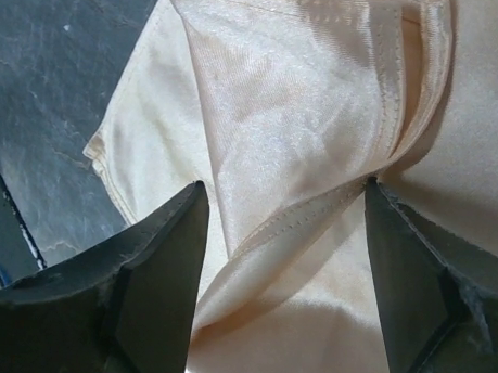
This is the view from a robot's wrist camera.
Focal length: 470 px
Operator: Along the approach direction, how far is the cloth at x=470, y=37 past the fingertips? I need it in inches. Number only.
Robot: 1.0
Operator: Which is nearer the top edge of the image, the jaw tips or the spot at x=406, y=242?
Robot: the jaw tips
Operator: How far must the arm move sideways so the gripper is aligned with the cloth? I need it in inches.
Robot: 2.1 right
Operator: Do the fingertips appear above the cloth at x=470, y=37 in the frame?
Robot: no
